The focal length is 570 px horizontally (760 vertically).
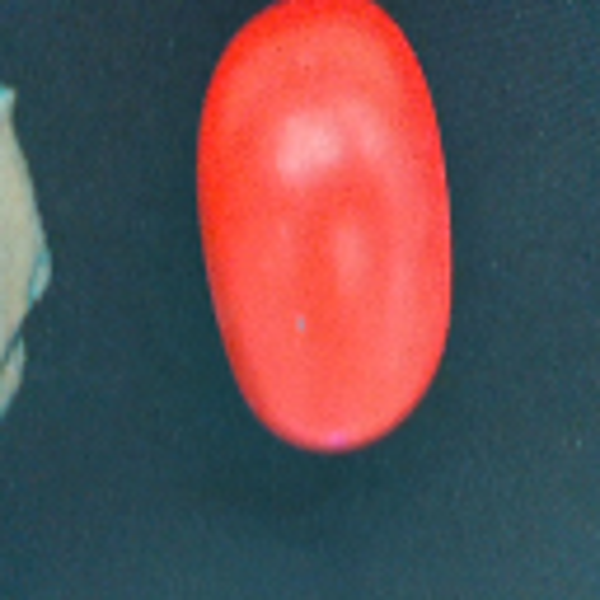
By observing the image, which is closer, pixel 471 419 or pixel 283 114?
pixel 283 114

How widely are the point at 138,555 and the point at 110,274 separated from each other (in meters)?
0.07

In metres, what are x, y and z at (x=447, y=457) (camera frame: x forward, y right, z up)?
(0.160, 0.041, -0.032)

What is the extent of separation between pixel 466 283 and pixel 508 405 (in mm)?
31

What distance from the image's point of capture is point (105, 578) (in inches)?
6.93

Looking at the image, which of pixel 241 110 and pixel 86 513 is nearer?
pixel 241 110

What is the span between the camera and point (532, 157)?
127 millimetres

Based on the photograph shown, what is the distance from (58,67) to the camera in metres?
0.12

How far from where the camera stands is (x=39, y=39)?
118mm

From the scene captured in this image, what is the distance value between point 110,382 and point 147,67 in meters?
0.06

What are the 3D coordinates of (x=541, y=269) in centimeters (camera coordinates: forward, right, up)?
(13.7, 5.8, 0.6)

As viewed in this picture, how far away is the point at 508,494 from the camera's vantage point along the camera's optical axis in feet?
0.54

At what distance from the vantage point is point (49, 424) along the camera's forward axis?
0.15m

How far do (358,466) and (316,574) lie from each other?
0.107 feet

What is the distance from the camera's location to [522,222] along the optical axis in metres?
0.13

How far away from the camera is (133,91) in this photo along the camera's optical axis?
122 millimetres

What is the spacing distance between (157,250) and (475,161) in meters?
0.07

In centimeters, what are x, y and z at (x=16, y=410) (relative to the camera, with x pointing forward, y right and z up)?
(15.3, -7.5, -2.1)

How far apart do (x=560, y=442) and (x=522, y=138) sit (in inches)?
2.67

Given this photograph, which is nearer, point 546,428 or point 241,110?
point 241,110

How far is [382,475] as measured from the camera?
0.532ft
